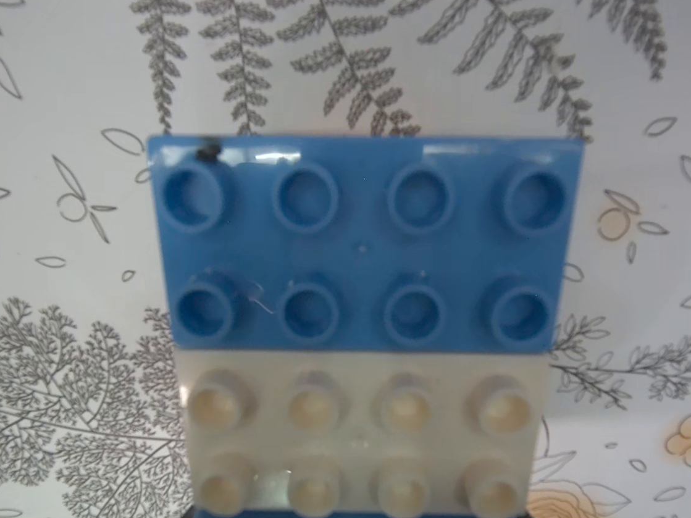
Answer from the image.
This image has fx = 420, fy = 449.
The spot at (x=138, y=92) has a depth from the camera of 96 mm.
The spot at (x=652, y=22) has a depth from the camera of 90 mm.
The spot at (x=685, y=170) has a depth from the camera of 96 mm.
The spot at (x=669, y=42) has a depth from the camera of 91 mm.
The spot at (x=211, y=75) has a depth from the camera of 94 mm.
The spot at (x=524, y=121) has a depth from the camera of 95 mm.
